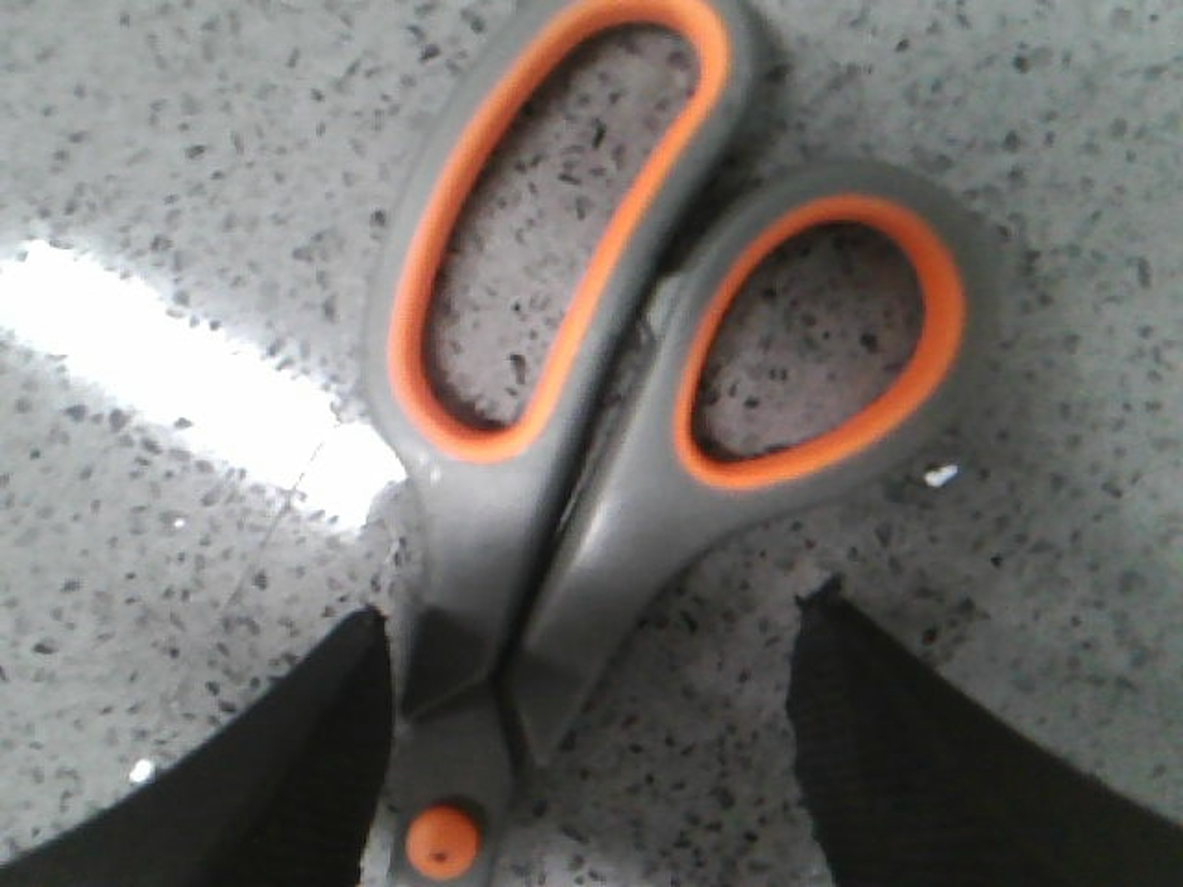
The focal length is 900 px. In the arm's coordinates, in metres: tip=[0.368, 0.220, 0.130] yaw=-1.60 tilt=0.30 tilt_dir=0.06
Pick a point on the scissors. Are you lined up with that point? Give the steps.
Scissors: at (544, 571)
Spot straight below the gripper: (604, 656)
Error right in the image ~ -0.008 m
Error up in the image ~ 0.012 m
Image right, in the arm's axes = (cos(yaw), sin(yaw)) = (cos(-1.60), sin(-1.60)) = (-0.029, -1.000)
Image up, in the arm's axes = (-sin(yaw), cos(yaw)) = (1.000, -0.029)
Move = error right * image right + error up * image up = -0.008 * (-0.029, -1.000) + 0.012 * (1.000, -0.029) = (0.012, 0.008) m
New position = tip + move = (0.368, 0.220) + (0.012, 0.008) = (0.380, 0.228) m
Distance to move = sqrt(0.012**2 + 0.008**2) = 0.014 m
Lined up (within 0.02 m)? 0.014 < 0.02, so yes
